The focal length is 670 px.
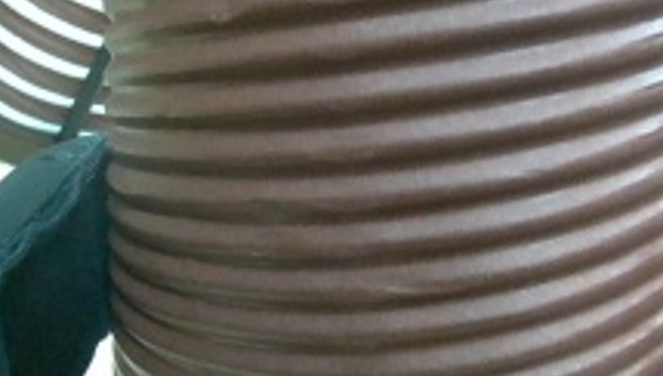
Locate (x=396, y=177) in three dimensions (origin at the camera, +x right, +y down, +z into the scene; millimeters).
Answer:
(5, -1, 50)

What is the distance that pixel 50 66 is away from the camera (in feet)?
0.78

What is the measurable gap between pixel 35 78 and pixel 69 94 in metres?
0.01

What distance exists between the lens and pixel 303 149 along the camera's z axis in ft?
0.17

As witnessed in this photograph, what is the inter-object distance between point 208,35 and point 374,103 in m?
0.02

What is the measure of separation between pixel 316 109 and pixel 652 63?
0.092 feet

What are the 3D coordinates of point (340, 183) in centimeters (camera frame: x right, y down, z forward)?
(0.1, 0.0, 5.1)

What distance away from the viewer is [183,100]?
2.25 inches

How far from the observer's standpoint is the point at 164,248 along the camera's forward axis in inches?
2.39

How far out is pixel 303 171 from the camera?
0.168ft

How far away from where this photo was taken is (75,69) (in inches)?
9.44

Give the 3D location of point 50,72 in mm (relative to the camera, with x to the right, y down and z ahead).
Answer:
(-101, -42, 240)

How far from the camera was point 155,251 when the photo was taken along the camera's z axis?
0.203 ft

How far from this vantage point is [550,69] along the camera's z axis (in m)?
0.05

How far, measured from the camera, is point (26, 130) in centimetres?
25.0
